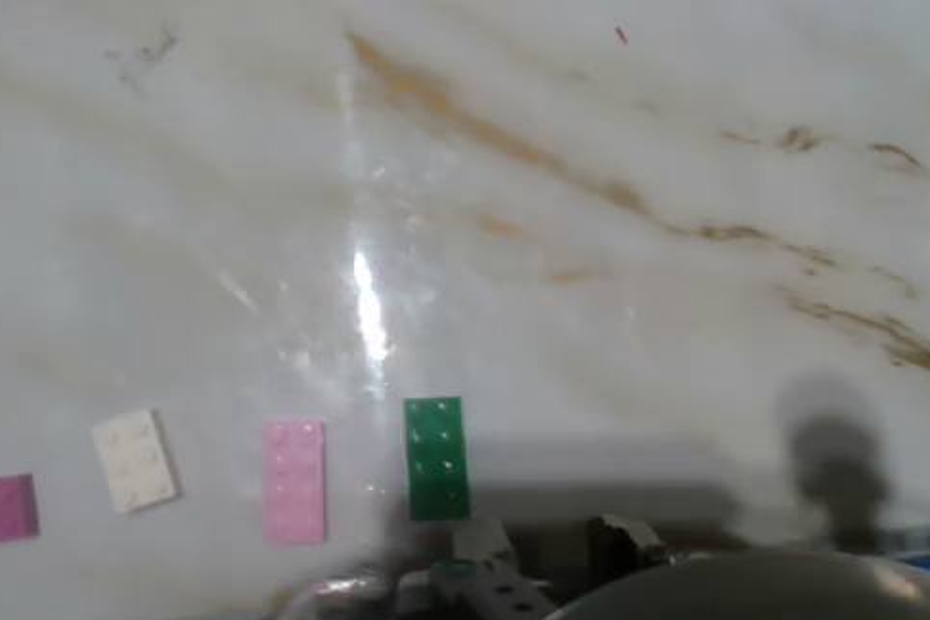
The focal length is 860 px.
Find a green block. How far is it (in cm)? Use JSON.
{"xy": [439, 460], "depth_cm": 23.5}
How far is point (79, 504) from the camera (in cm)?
23.7
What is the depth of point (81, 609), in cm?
23.5
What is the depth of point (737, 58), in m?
0.25
